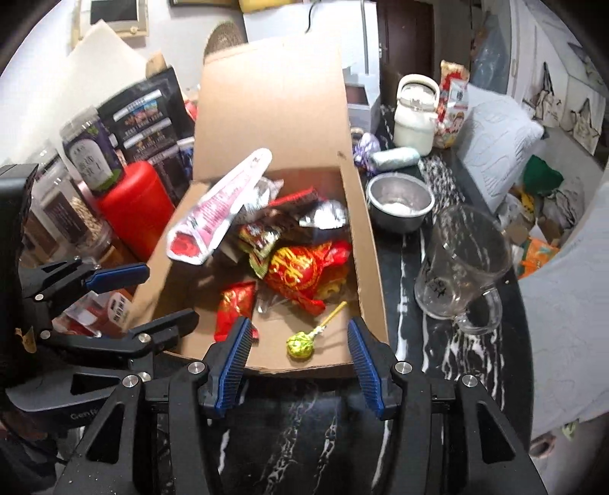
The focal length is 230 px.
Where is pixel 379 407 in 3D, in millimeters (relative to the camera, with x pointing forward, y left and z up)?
(62, -26, -48)

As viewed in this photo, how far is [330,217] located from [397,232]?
12.7 cm

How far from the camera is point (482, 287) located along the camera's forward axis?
160mm

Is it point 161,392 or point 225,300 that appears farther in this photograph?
point 225,300

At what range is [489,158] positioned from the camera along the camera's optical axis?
39.4 centimetres

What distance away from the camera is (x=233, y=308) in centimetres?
24.3

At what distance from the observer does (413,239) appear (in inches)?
12.37

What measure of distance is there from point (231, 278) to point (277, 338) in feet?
0.342

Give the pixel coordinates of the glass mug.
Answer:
[464, 266]

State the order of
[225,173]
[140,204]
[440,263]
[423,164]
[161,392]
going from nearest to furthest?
[161,392] < [440,263] < [140,204] < [225,173] < [423,164]

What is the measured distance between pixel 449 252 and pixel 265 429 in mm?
239

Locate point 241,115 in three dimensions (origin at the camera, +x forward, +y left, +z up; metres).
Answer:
(0.286, 0.084, 0.208)

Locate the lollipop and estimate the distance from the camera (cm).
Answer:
(300, 344), 21.5 cm

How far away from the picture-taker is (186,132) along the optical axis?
0.991ft

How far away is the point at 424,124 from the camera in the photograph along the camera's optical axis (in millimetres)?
387

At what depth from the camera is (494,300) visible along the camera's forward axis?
0.154m

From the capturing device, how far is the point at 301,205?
0.240 metres

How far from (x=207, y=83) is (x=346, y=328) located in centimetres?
41.7

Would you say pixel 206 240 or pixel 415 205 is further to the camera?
pixel 415 205
